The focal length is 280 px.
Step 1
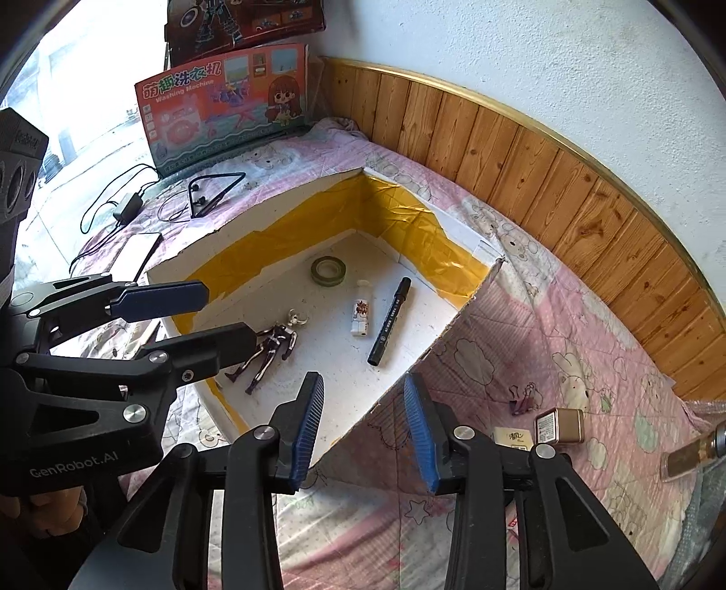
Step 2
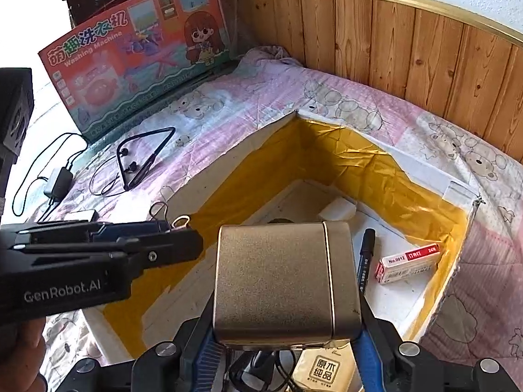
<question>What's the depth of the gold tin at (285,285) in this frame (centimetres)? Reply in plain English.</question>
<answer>Close to 9.6 cm.</answer>
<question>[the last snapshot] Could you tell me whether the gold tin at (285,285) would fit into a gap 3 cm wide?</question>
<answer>no</answer>
